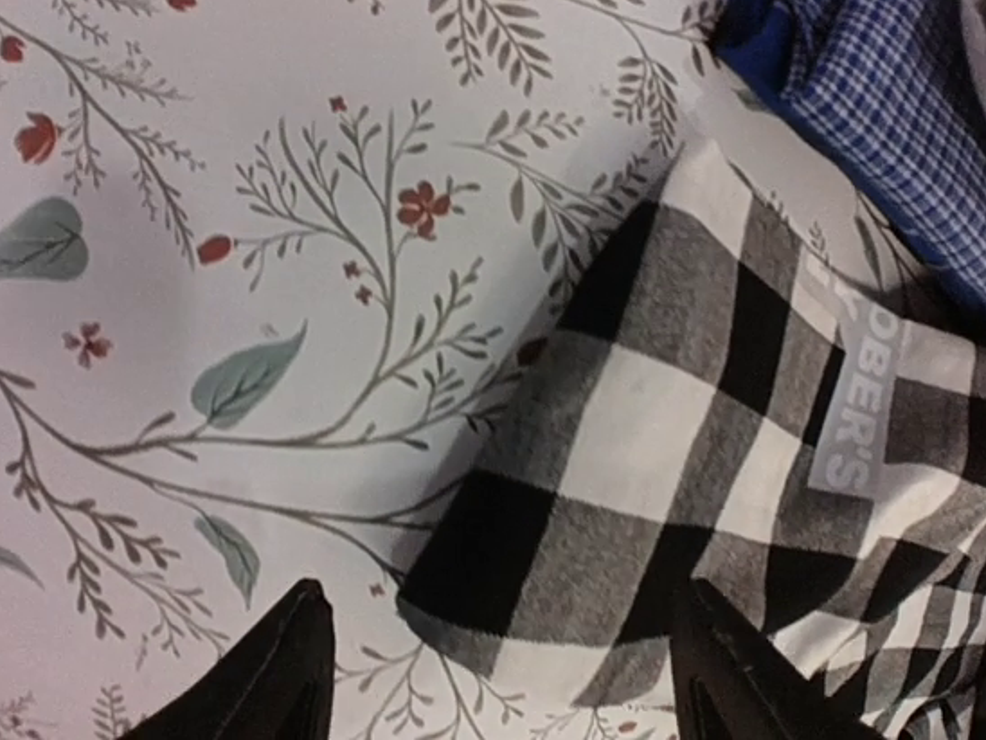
Q1. Tell me whether the jaws would still fall short of the blue fine-checked shirt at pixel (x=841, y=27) once pushed 20 cm along their axis.
A1. Nope

Q2. Please give the horizontal and the vertical move that line up the jaws with the blue fine-checked shirt.
A2. 9.5 cm right, then 9.5 cm up

Q3. I need to line up with the checked cloth at pixel (x=645, y=465). How far sideways?
A3. 3.5 cm right

Q4. How much farther forward along the approach axis is the checked cloth at pixel (x=645, y=465) than the fingertips?
A4. 5.3 cm

